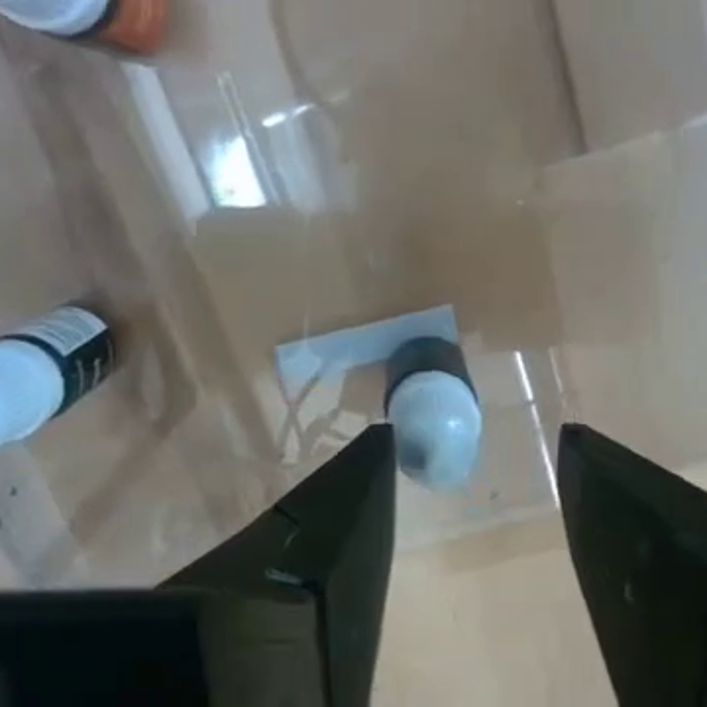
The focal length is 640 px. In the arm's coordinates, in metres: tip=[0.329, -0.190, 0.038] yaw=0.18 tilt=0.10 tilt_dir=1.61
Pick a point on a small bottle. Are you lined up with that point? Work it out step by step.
Small bottle: pixel (24, 376)
Where the gripper would land: (489, 454)
Offset right in the image ≈ -0.082 m
Offset up in the image ≈ 0.013 m
Image right, in the arm's axes = (cos(yaw), sin(yaw)) = (cos(0.18), sin(0.18)) = (0.984, 0.179)
Image up, in the arm's axes = (-sin(yaw), cos(yaw)) = (-0.179, 0.984)
Move = offset right · image right + offset up · image up = -0.082 · (0.984, 0.179) + 0.013 · (-0.179, 0.984) = (-0.083, -0.002) m
Goal = tip + move = (0.329, -0.190) + (-0.083, -0.002) = (0.246, -0.192) m
Distance to move = √((-0.083)² + (-0.002)²) = 0.083 m
Lined up (within 0.02 m)? 0.083 ≥ 0.02, so no
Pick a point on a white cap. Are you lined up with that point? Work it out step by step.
White cap: pixel (435, 409)
Where the gripper would land: (489, 454)
Offset right in the image ≈ -0.010 m
Offset up in the image ≈ 0.008 m
Image right, in the arm's axes = (cos(yaw), sin(yaw)) = (cos(0.18), sin(0.18)) = (0.984, 0.179)
Image up, in the arm's axes = (-sin(yaw), cos(yaw)) = (-0.179, 0.984)
Move = offset right · image right + offset up · image up = -0.010 · (0.984, 0.179) + 0.008 · (-0.179, 0.984) = (-0.011, 0.006) m
Goal = tip + move = (0.329, -0.190) + (-0.011, 0.006) = (0.318, -0.184) m
Distance to move = √((-0.011)² + 0.006²) = 0.013 m
Lined up (within 0.02 m)? 0.013 < 0.02, so yes
